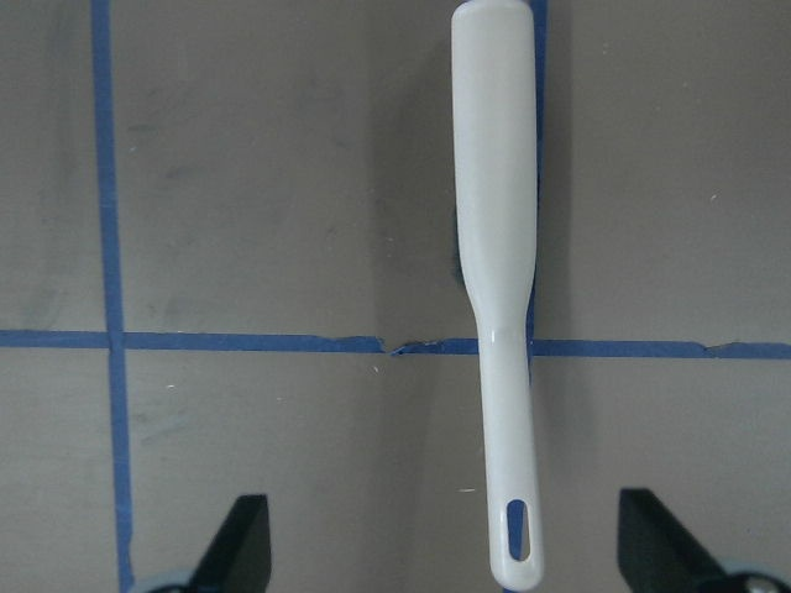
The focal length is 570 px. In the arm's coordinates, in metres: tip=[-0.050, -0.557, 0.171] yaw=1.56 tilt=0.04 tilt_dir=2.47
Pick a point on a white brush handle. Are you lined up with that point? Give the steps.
White brush handle: pixel (492, 30)
Where the gripper would land: (412, 377)
Error right in the image ≈ 0.035 m
Error up in the image ≈ 0.173 m
Image right, in the arm's axes = (cos(yaw), sin(yaw)) = (cos(1.56), sin(1.56)) = (0.011, 1.000)
Image up, in the arm's axes = (-sin(yaw), cos(yaw)) = (-1.000, 0.011)
Move = error right × image right + error up × image up = 0.035 × (0.011, 1.000) + 0.173 × (-1.000, 0.011) = (-0.173, 0.037) m
Goal = tip + move = (-0.050, -0.557) + (-0.173, 0.037) = (-0.223, -0.520) m
Distance to move = √((-0.173)² + 0.037²) = 0.177 m
Lined up (within 0.02 m)? 0.177 ≥ 0.02, so no
